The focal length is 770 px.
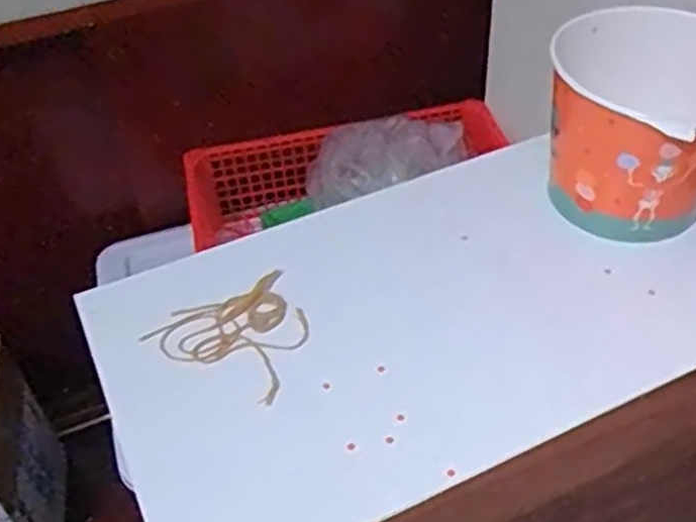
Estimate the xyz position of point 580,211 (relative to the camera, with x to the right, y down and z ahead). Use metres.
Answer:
(0.196, -0.042, 0.646)

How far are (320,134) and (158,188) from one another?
0.307 metres

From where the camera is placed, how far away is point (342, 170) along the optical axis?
98.7cm

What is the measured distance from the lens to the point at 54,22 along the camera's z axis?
856 millimetres

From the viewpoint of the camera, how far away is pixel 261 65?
3.738 feet

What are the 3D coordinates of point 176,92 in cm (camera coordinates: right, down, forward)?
(-24.9, -24.5, 112.1)

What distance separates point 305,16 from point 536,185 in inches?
21.40

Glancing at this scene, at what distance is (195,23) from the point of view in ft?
3.289

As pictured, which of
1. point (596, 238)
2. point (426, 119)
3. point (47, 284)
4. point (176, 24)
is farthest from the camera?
point (47, 284)

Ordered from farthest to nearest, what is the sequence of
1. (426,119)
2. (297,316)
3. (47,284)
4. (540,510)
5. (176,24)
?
1. (47,284)
2. (426,119)
3. (176,24)
4. (297,316)
5. (540,510)

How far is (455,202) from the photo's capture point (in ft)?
2.207

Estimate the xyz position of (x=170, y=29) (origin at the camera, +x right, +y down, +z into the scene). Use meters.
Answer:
(-0.226, -0.294, 0.984)

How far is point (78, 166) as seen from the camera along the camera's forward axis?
1159 mm

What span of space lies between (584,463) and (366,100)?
89.3 centimetres

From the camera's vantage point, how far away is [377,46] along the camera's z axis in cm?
120.3

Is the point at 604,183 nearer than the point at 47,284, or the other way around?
the point at 604,183

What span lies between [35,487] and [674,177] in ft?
3.260

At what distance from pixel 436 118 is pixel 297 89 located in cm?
23.5

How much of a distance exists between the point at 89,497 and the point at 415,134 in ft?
2.540

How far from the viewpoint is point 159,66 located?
3.437 feet

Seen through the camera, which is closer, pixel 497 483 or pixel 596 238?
pixel 497 483

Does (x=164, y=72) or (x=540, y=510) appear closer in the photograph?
(x=540, y=510)

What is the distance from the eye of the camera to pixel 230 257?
61.4 centimetres
